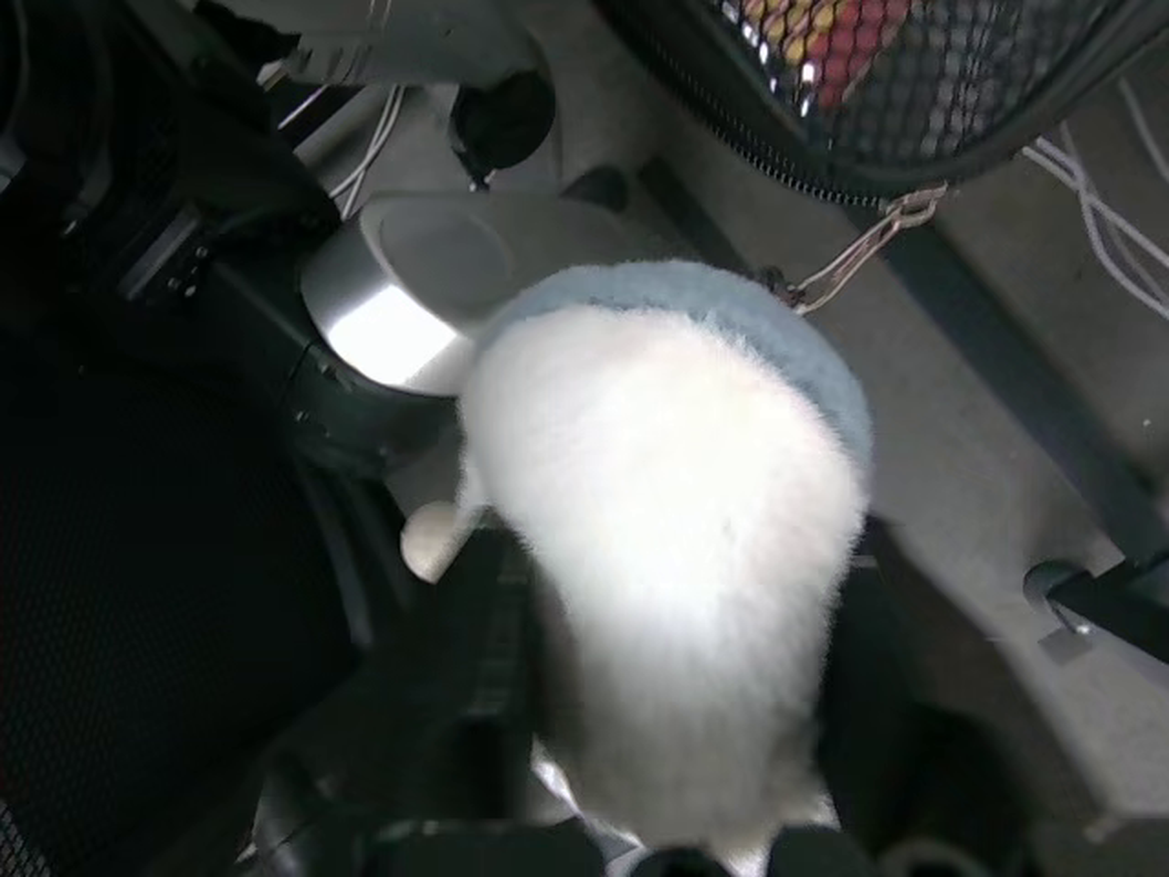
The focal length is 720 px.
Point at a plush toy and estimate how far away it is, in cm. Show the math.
Location: (667, 430)
Opposite edges: (587, 814), (678, 264)
Span in the image = sqrt((678 - 587)^2 + (814 - 264)^2) = 557 px
Actual span: about 6.1 cm
Depth = focal length * actual span / span in the image = 720 * 6.1 / 557 = 7.9 cm
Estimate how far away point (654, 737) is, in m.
0.072
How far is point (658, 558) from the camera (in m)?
0.072
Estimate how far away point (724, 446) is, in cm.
7.3
